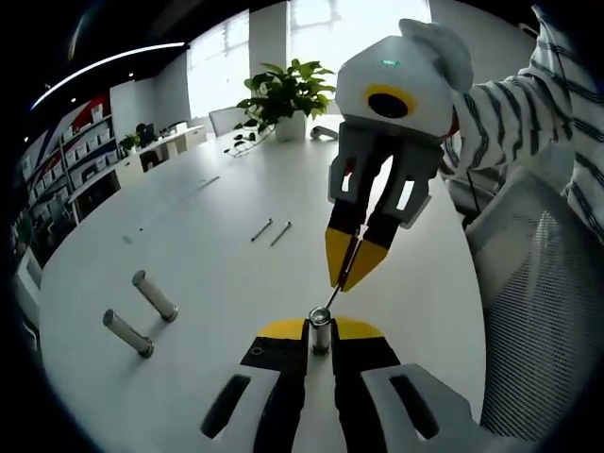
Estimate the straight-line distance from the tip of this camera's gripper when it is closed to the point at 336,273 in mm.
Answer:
44

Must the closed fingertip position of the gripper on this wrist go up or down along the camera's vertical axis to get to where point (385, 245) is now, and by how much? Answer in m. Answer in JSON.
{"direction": "up", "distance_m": 0.048}

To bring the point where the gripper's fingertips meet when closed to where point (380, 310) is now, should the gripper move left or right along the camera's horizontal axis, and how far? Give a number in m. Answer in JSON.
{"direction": "right", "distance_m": 0.062}

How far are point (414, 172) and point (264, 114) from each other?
0.717m

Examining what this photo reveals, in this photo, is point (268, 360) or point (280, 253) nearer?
point (268, 360)

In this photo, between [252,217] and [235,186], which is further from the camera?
[235,186]

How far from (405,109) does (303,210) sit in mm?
256

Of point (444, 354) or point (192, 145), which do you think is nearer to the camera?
point (444, 354)

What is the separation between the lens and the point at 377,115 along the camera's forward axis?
10.3cm

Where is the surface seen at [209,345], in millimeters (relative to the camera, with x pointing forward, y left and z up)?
(150, 102, -112)

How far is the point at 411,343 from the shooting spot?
0.493ft

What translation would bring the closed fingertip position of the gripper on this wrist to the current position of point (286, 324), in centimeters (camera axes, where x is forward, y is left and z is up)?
(-1.6, 2.0, 0.7)

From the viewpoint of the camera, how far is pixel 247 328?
16.9 cm

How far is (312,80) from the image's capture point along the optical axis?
2.055ft

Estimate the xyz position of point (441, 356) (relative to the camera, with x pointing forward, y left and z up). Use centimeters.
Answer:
(13.3, -11.9, -11.9)

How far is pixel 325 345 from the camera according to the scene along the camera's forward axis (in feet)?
0.470

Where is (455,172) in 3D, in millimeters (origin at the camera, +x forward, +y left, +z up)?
(161, -142, 59)

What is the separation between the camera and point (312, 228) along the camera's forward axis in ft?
0.953

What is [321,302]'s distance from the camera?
0.639 feet

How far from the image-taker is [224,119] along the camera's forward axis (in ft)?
4.363

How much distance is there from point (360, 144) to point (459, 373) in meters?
0.224

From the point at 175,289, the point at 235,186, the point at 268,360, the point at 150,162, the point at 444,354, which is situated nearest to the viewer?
the point at 268,360

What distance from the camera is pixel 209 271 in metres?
0.226

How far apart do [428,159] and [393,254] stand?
0.151 meters

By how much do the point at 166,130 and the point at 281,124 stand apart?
11.397ft

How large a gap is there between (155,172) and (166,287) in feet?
2.443

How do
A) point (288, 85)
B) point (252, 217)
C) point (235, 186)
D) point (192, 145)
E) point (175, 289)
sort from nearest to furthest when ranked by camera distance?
point (175, 289), point (252, 217), point (235, 186), point (288, 85), point (192, 145)
